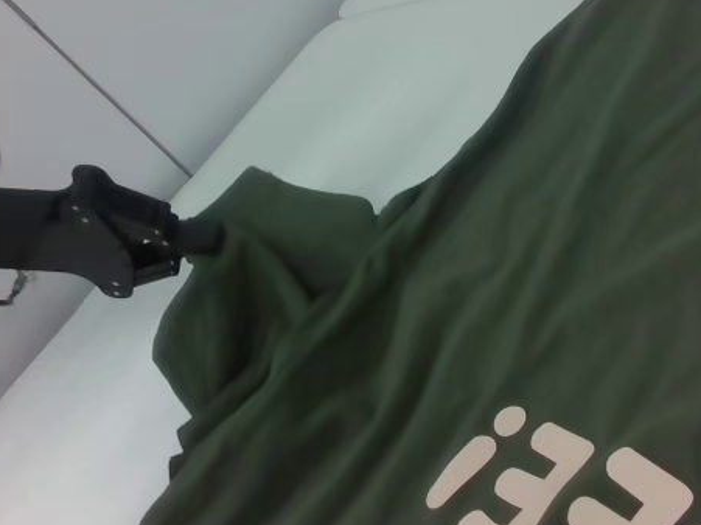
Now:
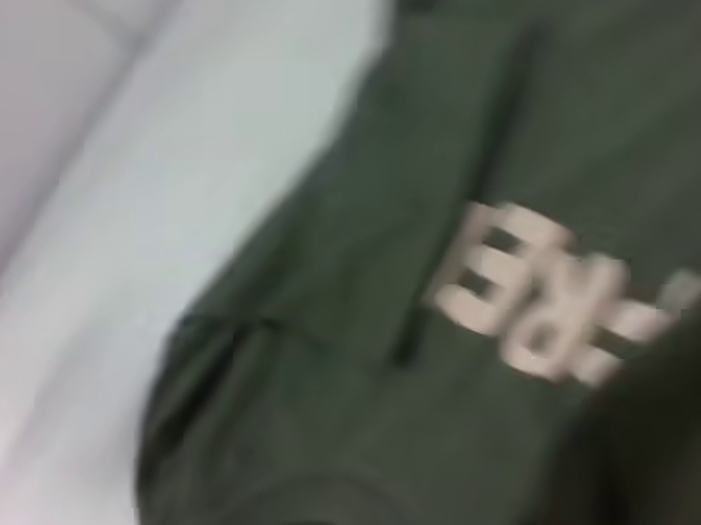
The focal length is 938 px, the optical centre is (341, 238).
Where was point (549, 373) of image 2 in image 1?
out of view
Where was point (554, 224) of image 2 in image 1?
[672, 487]
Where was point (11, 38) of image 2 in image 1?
[58, 146]
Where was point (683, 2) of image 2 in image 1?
out of view
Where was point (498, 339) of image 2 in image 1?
out of view
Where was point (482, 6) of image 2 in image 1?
[582, 191]
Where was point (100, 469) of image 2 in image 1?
out of view
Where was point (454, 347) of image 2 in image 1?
out of view
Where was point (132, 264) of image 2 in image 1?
[140, 414]
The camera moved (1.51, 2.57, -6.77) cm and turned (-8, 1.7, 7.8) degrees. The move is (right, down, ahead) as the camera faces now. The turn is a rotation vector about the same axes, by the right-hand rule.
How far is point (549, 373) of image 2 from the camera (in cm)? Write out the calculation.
In image 1: out of view, so can't triangulate
Depth by eye ≈ 32.2 cm
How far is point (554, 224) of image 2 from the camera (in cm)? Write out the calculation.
In image 1: (672, 487)
Lens distortion: small
With the camera's turn undone = (672, 487) rotated by (8, -1.7, -7.8) degrees = (655, 306)
Disparity in x = 655 − 554 = 101 px
Pixels from centre = 655 − 341 = 314 px
Depth = (focal length × move right − pixels from centre × move ahead) ÷ disparity = (938 × 1.51 − 314 × (-6.77)) ÷ 101 = (1416.38 − (-2125.78)) ÷ 101 = 3542.16 ÷ 101 = 35.1 cm
